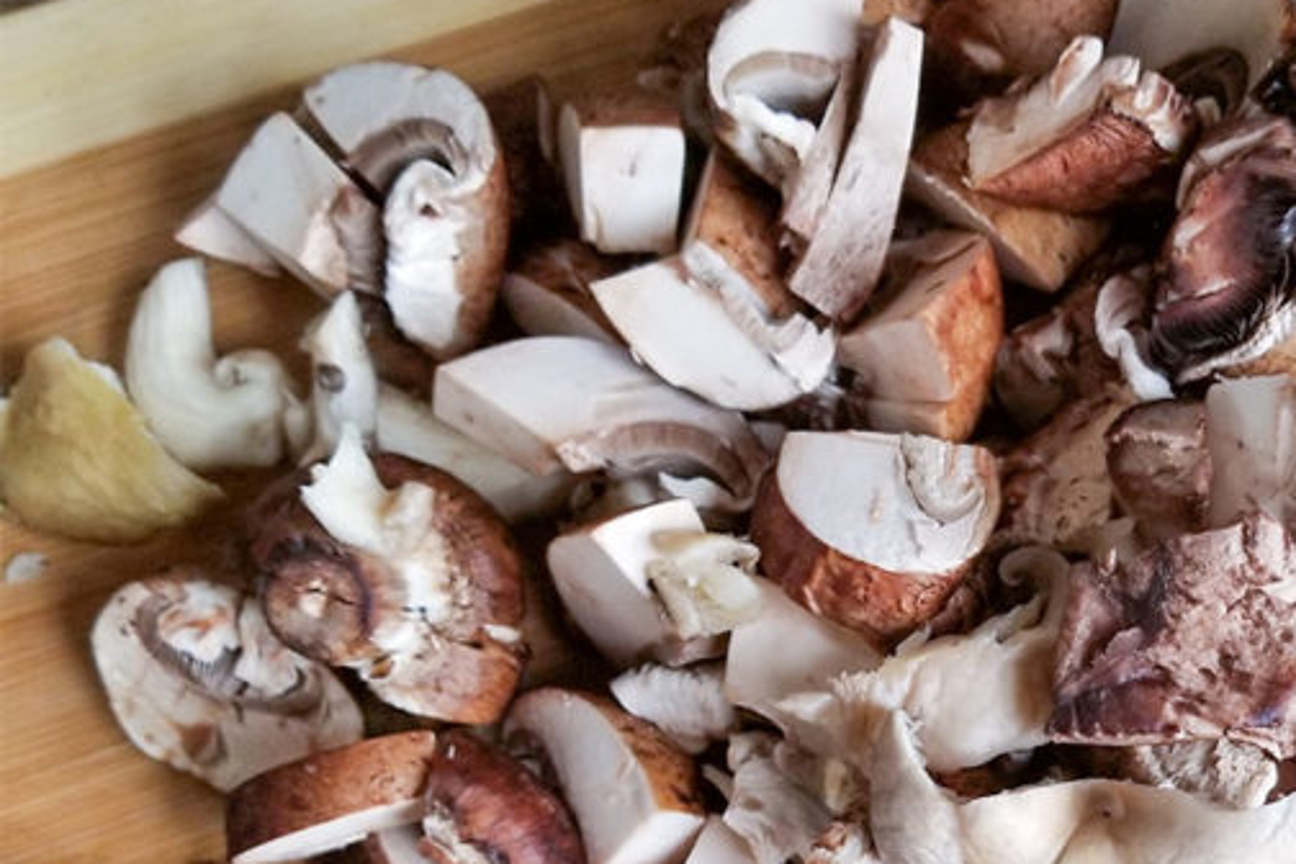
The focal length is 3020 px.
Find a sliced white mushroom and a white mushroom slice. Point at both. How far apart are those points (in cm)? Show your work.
Sliced white mushroom: pixel (212, 680), depth ≈ 49.0 cm
White mushroom slice: pixel (865, 181), depth ≈ 48.1 cm
Offset across the image ≈ 13.3 cm
Depth offset = 49.0 − 48.1 = 0.9 cm
Total distance = √(offset across the image² + depth offset²) = √(13.3² + 0.9²) = 13.3 cm
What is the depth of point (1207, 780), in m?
0.45
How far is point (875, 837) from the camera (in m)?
0.47
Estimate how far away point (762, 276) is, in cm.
48.5
